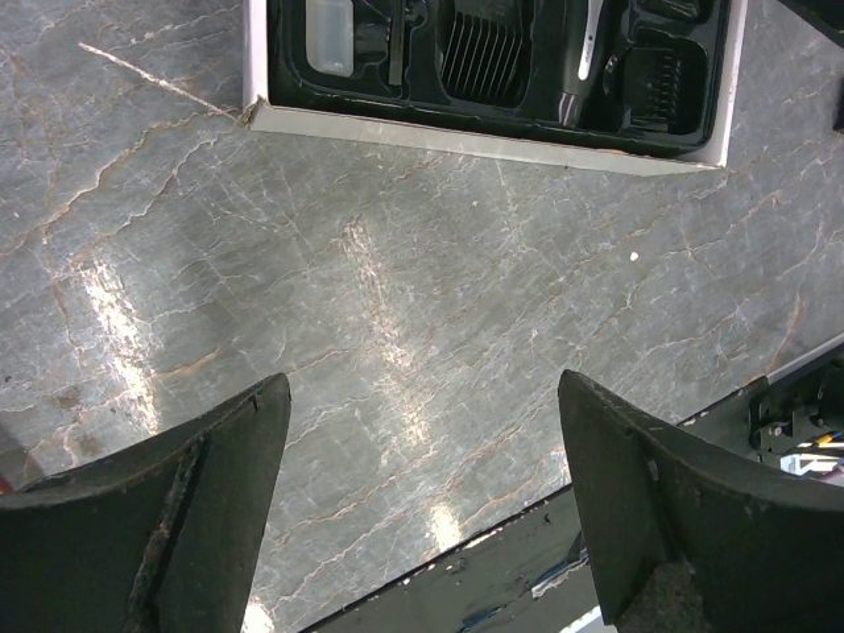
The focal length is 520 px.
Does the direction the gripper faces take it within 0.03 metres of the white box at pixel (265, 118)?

no

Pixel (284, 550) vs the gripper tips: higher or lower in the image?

lower

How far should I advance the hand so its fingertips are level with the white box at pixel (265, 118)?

5.3 inches

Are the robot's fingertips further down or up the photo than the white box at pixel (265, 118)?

down

